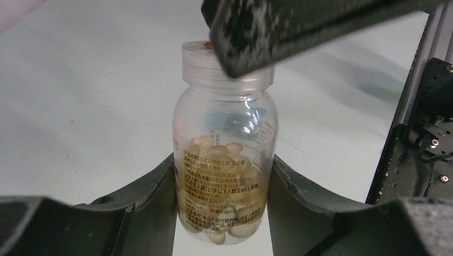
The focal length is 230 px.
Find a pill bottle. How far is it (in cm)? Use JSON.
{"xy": [225, 120], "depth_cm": 9.2}
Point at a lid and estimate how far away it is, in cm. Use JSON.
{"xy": [203, 73], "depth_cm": 8.6}
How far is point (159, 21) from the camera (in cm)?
46.2
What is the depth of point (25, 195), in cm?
32.3
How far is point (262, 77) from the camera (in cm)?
9.0
